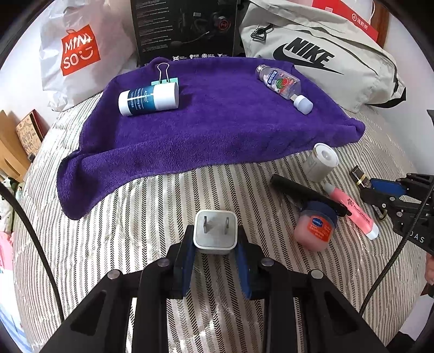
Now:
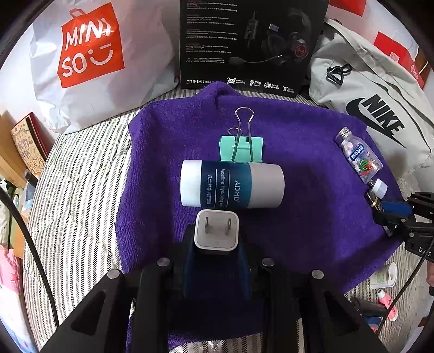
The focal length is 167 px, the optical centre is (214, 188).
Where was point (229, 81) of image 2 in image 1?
[174, 58]
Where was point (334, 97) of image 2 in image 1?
[262, 52]
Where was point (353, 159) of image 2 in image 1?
[270, 83]
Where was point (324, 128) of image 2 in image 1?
[245, 71]
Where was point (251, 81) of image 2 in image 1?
[191, 56]
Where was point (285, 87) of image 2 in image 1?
[219, 55]
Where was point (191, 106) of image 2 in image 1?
[139, 72]
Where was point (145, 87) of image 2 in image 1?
[115, 71]
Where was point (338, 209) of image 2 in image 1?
[246, 110]
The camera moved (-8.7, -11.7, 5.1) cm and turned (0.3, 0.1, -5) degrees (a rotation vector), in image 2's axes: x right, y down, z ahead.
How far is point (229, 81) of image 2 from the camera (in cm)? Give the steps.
Same point in image 1: (174, 58)
Lens distortion: too large to triangulate
Depth by eye ≈ 22.6 cm
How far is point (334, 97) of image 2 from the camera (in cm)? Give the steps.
Same point in image 1: (262, 52)
Lens distortion: too large to triangulate
Depth by eye ≈ 20.7 cm
